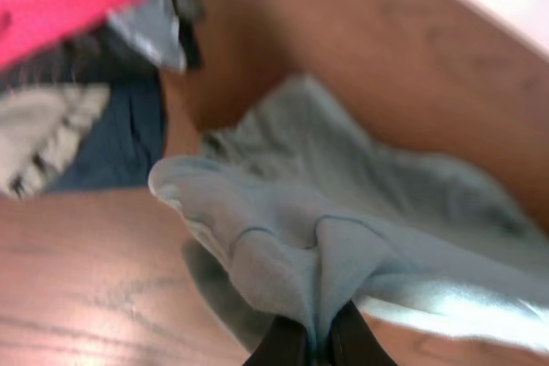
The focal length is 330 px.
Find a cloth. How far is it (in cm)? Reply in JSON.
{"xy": [43, 117], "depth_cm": 26.8}
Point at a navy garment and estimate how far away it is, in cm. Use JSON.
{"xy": [119, 153], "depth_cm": 31.5}
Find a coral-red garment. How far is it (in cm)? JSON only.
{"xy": [32, 22], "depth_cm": 25.0}
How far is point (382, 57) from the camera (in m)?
0.496
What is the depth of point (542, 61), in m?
0.657
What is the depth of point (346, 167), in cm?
45.3
